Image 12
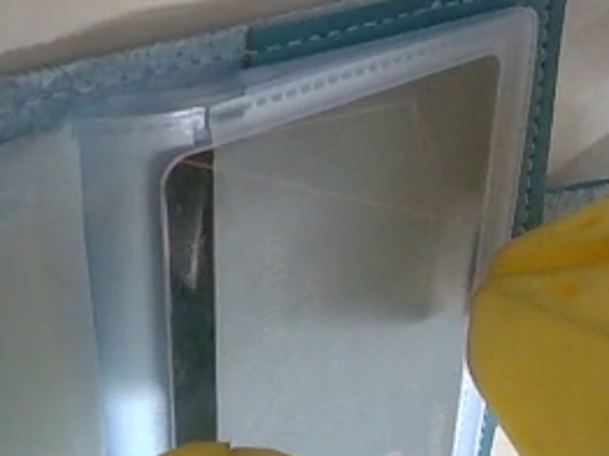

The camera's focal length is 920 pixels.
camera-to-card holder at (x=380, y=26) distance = 4.5 in
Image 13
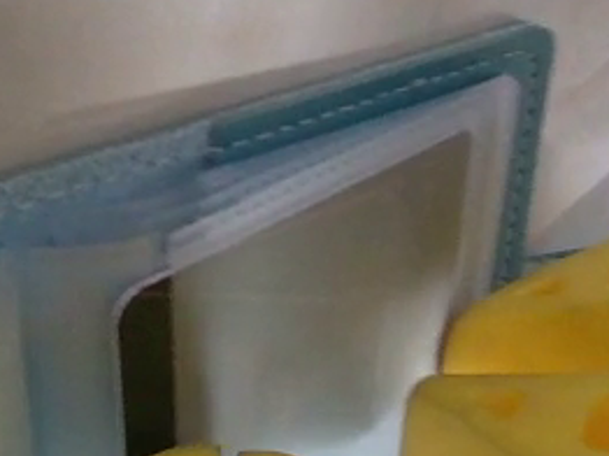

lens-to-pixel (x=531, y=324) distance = 4.9 in
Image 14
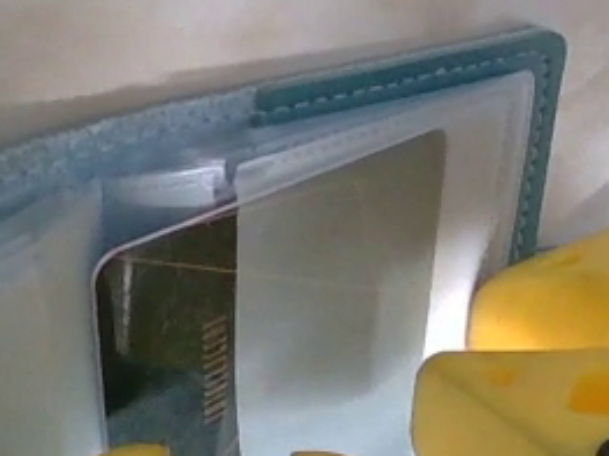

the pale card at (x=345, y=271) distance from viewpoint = 5.0 in
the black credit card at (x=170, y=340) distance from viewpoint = 4.4 in
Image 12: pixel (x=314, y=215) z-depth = 4.7 in
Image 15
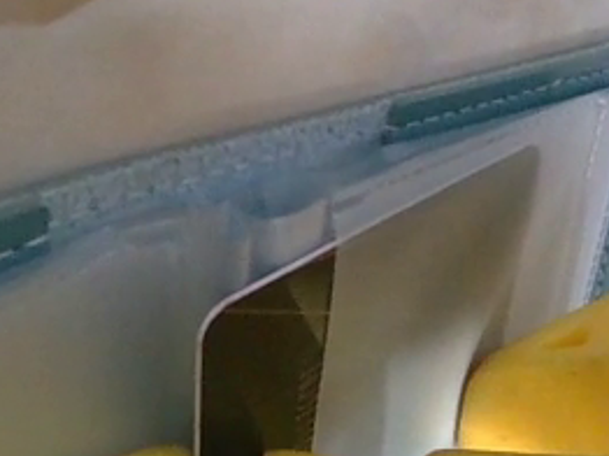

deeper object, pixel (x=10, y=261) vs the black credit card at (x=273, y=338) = the black credit card at (x=273, y=338)
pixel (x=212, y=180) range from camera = 3.4 in
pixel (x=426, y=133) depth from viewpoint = 4.2 in
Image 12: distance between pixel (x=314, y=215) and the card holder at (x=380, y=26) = 1.0 in
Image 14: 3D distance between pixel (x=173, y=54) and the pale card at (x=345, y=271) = 1.7 in
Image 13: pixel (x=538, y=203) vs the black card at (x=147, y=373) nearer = the black card at (x=147, y=373)
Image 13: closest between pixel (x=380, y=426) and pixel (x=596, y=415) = pixel (x=596, y=415)
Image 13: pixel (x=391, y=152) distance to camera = 4.5 in
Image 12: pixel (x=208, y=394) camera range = 4.6 in
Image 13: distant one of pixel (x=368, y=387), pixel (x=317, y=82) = pixel (x=368, y=387)
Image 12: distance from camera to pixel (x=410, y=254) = 5.3 in
